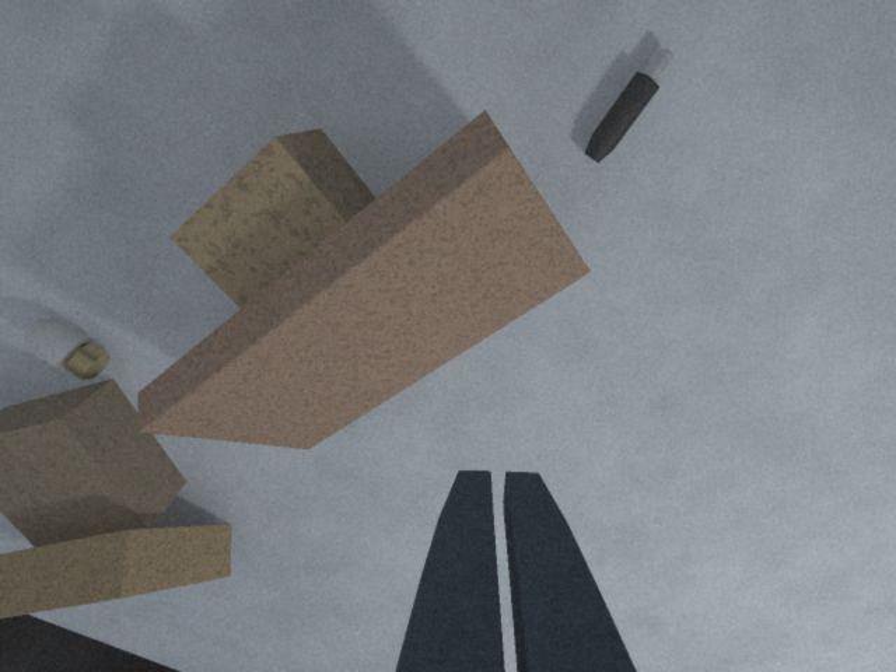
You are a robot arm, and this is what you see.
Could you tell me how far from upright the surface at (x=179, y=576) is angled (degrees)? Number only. 0
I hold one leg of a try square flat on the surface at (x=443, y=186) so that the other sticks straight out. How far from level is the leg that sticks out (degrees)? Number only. 41
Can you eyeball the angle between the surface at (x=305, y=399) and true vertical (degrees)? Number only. 50
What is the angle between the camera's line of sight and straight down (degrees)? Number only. 27
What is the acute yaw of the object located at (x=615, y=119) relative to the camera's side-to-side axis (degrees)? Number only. 58
